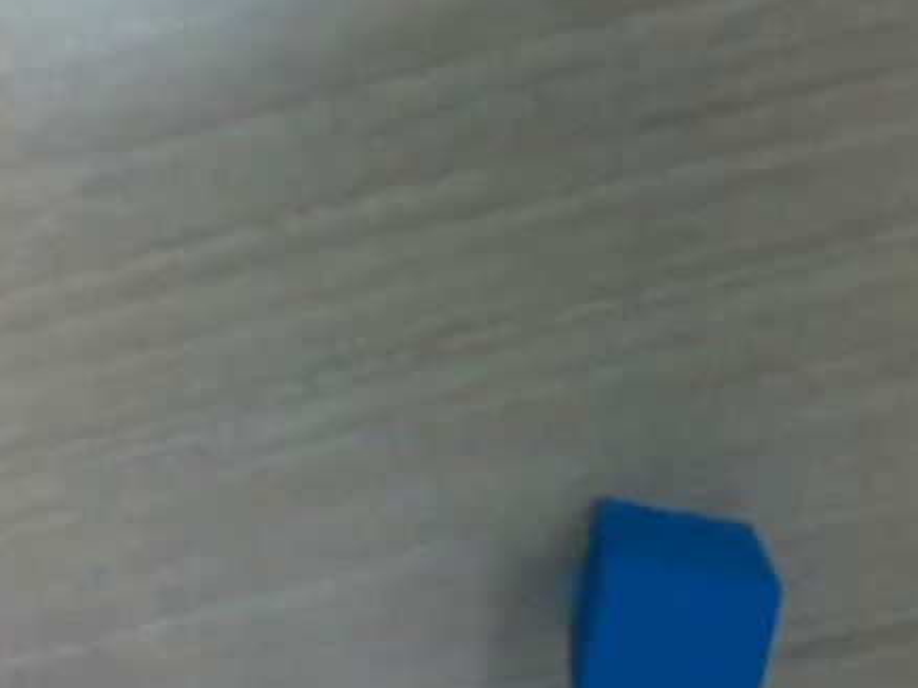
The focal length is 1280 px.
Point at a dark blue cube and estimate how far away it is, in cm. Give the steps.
Location: (680, 591)
Endpoints: (577, 603), (770, 640)
Apparent span = √((770 - 577)² + (640 - 603)²) = 197 px
Actual span ≈ 2.9 cm
Depth = focal length × actual span / apparent span = 1280 × 2.9 / 197 = 18.8 cm
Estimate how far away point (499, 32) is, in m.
0.195
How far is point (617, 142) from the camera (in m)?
0.198
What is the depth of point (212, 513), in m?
0.213
